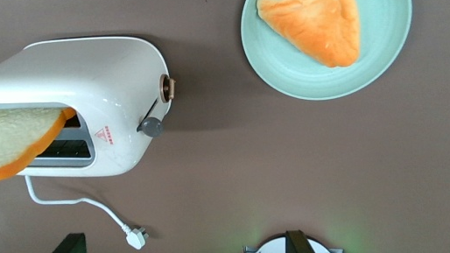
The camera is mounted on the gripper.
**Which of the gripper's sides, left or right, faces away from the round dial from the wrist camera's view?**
right

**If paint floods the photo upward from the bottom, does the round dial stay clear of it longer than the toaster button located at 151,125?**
yes

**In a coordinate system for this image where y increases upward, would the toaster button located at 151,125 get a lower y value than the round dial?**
yes

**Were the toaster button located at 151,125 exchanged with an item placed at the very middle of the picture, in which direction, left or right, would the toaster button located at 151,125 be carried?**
right

